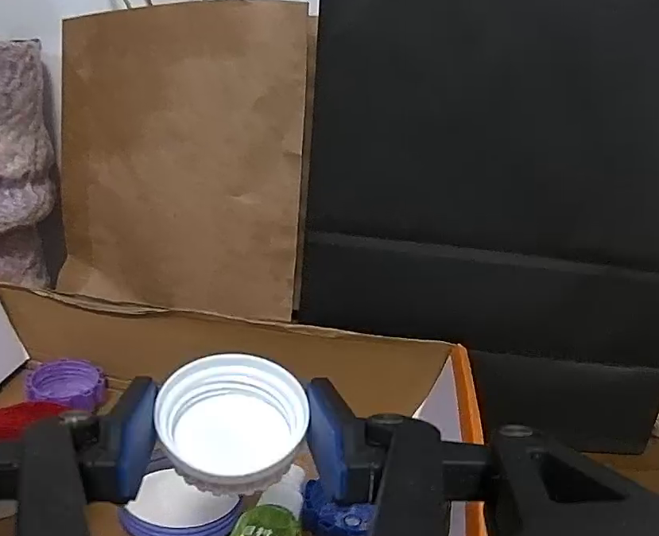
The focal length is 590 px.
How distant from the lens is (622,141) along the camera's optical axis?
303 millimetres

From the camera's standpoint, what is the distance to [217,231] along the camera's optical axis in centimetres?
39.2

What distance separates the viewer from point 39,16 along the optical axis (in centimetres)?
43.3

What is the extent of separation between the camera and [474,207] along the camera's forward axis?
330 mm

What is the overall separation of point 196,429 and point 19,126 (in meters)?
0.354

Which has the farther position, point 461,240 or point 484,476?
point 461,240

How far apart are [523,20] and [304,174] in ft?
0.584

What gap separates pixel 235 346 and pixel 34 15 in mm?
339

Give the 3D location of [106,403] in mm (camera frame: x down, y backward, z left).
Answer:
(90, -362, 144)

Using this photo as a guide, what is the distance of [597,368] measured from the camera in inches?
13.55

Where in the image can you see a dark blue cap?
(337, 508)

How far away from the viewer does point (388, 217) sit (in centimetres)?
33.9

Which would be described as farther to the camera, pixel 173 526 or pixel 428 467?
pixel 173 526

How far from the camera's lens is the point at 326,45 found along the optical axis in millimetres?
315

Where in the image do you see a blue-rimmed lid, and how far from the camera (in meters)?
(180, 518), 0.267 meters

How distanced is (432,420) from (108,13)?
35.7 centimetres

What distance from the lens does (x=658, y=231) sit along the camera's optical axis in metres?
0.313

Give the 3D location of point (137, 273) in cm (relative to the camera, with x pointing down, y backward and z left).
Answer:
(0.5, -41.9, 14.1)

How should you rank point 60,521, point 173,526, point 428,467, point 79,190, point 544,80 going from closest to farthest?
point 60,521 → point 428,467 → point 173,526 → point 544,80 → point 79,190

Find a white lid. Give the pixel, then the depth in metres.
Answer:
(231, 430), 0.133 metres

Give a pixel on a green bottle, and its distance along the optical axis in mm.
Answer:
(271, 529), 248 mm
